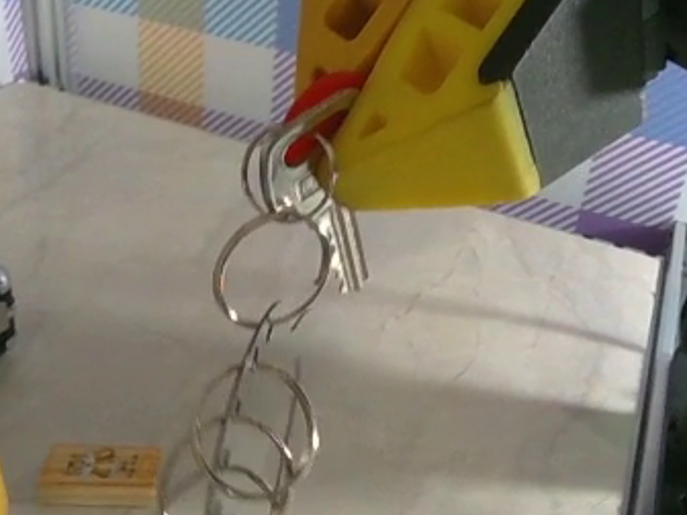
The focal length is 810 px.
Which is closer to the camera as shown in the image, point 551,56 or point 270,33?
point 551,56

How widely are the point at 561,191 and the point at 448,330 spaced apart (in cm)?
27.3

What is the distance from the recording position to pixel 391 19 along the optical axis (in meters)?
0.136

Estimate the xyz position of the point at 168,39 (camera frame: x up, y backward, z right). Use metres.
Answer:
(0.247, -0.905, -0.198)

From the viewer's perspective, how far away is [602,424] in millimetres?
517

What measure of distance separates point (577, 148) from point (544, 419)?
0.398m

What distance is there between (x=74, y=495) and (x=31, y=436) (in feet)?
0.194

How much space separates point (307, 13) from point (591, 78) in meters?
0.054

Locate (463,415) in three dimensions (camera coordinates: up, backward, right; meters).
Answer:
(-0.099, -0.516, 0.076)

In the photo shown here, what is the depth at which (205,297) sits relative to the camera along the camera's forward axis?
59.8cm

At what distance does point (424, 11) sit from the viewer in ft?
0.434

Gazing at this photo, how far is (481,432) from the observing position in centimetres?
50.5

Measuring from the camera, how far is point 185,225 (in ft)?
2.225

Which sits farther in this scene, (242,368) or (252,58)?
(252,58)

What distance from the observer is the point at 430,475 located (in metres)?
0.473

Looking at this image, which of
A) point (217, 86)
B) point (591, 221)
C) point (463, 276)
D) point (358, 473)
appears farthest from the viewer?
point (217, 86)

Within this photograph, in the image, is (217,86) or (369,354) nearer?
(369,354)

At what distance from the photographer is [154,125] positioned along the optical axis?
0.838 meters

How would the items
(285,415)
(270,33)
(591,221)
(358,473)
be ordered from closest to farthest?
(358,473) < (285,415) < (591,221) < (270,33)

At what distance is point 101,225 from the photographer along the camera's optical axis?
26.29 inches

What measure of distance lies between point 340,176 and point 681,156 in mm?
671

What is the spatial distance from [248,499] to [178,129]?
0.480m

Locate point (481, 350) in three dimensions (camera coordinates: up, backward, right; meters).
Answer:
(-0.065, -0.571, 0.098)
